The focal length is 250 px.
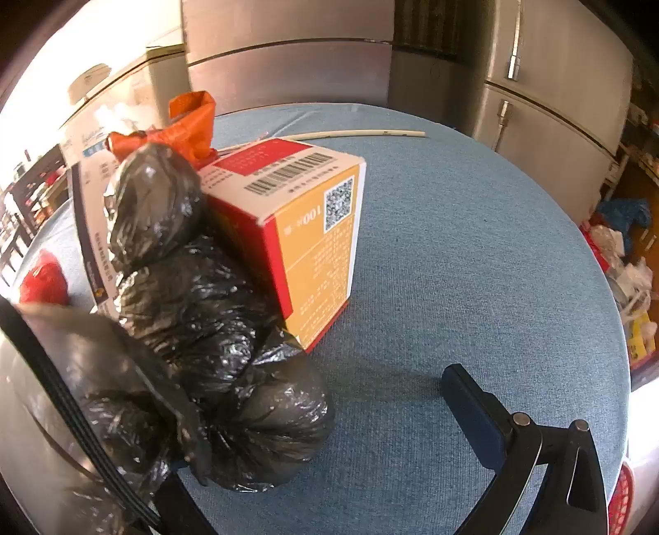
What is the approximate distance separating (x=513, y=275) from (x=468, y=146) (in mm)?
282

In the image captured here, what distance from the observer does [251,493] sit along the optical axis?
82mm

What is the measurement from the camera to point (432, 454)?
93 mm

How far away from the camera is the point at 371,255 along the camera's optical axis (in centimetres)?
16.6

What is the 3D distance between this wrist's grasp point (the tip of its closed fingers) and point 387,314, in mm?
38

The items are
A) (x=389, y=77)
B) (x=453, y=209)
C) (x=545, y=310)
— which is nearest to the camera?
(x=545, y=310)

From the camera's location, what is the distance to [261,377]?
62mm

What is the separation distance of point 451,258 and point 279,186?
0.141m

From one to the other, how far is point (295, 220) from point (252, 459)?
0.069 meters

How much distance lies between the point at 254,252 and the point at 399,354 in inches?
3.62

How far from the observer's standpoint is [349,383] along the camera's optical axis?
0.381ft

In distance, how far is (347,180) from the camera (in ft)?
0.247

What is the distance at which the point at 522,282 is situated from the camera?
0.507ft

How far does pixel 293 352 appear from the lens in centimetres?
7.1

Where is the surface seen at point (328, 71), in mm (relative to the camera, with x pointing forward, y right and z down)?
(440, -12, -520)

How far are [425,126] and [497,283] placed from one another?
35.2 centimetres

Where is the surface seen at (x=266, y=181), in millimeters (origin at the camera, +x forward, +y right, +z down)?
(66, -19, -31)

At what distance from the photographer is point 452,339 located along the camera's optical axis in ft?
0.424

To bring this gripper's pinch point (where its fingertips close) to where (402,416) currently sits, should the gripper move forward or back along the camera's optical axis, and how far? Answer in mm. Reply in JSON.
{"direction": "back", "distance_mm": 24}

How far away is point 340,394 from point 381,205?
0.151m

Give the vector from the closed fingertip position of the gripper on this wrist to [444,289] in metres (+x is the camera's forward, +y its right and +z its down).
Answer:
(0.021, 0.069, -0.036)

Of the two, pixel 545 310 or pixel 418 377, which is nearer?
pixel 418 377

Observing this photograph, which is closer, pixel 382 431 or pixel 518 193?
pixel 382 431

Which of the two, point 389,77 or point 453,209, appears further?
point 389,77

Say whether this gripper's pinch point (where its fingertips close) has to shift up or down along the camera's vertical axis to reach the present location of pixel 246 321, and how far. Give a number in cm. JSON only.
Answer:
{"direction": "up", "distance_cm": 2.8}

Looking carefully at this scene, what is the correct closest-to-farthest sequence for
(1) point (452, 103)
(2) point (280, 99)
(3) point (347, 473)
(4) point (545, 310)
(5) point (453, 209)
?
(3) point (347, 473)
(4) point (545, 310)
(5) point (453, 209)
(2) point (280, 99)
(1) point (452, 103)

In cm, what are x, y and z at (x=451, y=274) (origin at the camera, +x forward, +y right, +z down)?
(15.7, 7.9, -1.0)
